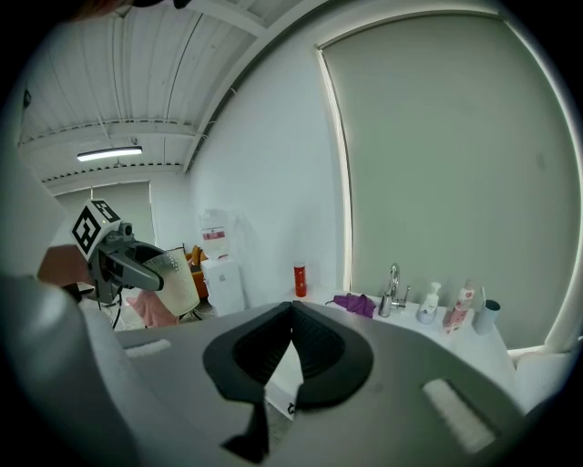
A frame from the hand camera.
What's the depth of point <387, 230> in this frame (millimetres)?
~622 millimetres
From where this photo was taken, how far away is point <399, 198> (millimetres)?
~563 millimetres
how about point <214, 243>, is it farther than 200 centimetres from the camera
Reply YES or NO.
NO
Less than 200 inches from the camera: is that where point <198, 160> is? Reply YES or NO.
YES
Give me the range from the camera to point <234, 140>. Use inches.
~48 inches
